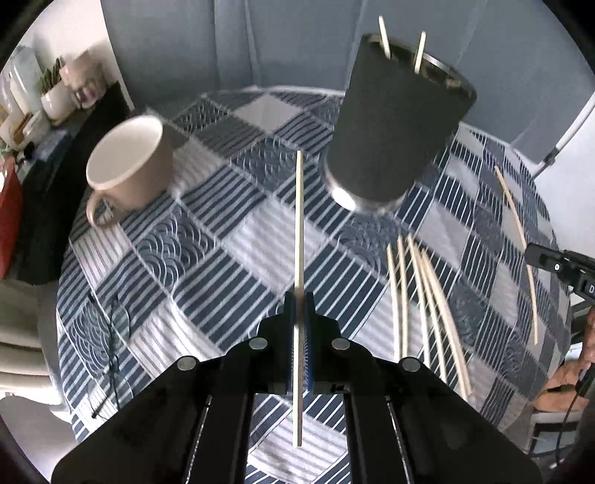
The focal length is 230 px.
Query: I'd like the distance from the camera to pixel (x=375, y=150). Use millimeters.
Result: It's roughly 179 millimeters from the lens.
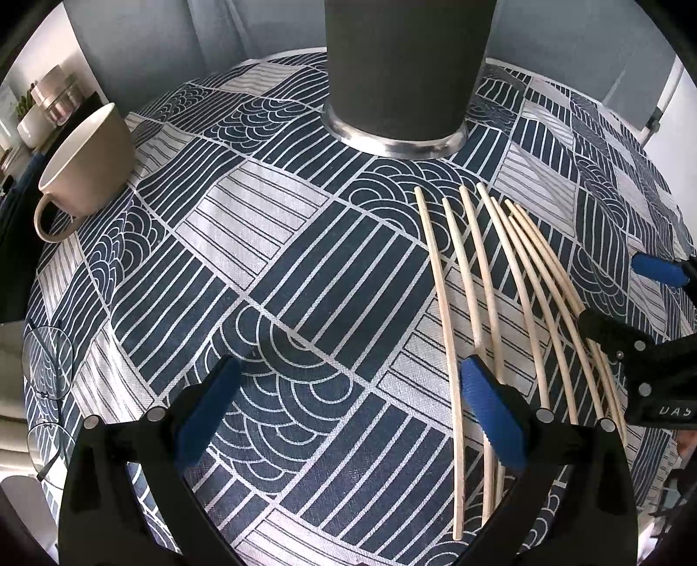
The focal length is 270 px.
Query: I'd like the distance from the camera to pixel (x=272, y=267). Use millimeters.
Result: It's roughly 134 millimeters from the lens.
